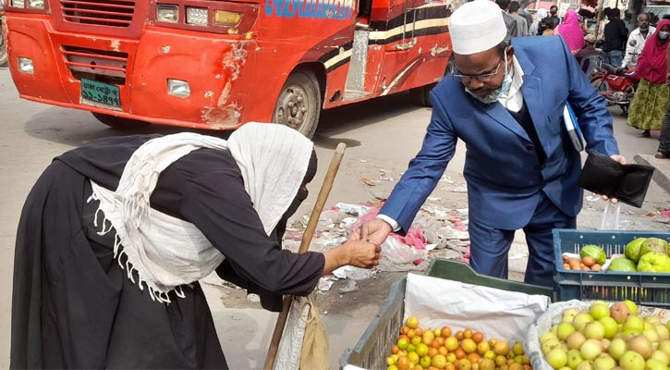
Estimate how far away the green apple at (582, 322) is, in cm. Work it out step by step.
Edge pixels: (573, 326), (589, 313)
Actual size ≈ 6.6 cm
Apparent size = √((589 − 573)² + (326 − 313)²) = 21 px
Focal length ≈ 690 px
Distance from the camera = focal length × actual size / apparent size = 690 × 6.6 / 21 = 216.9 cm
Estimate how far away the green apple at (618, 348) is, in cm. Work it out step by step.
Edge pixels: (624, 340), (610, 355)
Actual size ≈ 6.3 cm
Apparent size = √((624 − 610)² + (355 − 340)²) = 21 px
Distance from the camera = focal length × actual size / apparent size = 690 × 6.3 / 21 = 207.0 cm
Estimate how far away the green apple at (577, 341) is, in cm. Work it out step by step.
Edge pixels: (581, 333), (569, 348)
Actual size ≈ 6.1 cm
Apparent size = √((581 − 569)² + (348 − 333)²) = 19 px
Distance from the camera = focal length × actual size / apparent size = 690 × 6.1 / 19 = 221.5 cm
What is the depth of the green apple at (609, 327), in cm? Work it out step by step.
Edge pixels: (604, 316), (611, 338)
Actual size ≈ 7.3 cm
Apparent size = √((611 − 604)² + (338 − 316)²) = 23 px
Distance from the camera = focal length × actual size / apparent size = 690 × 7.3 / 23 = 219.0 cm
